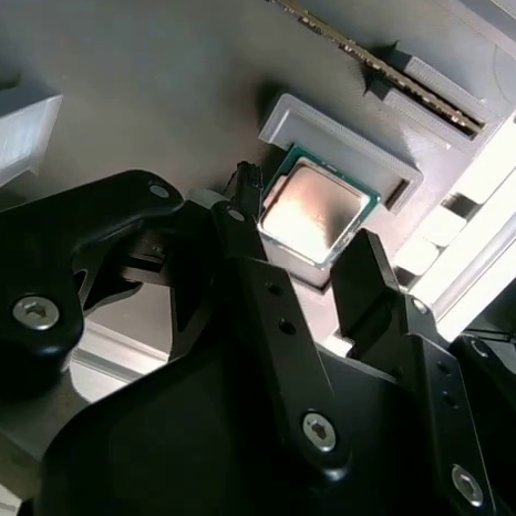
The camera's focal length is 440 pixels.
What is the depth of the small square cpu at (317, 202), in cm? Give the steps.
Physical size ≈ 3.6 cm
Endpoints: (288, 252), (337, 170)
Size in the image = √((337 - 288)² + (252 - 170)²) = 96 px
Depth = focal length · physical size / size in the image = 440 · 3.6 / 96 = 16.5 cm
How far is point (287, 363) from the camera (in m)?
0.074
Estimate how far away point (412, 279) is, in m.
0.199
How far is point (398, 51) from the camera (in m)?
0.141
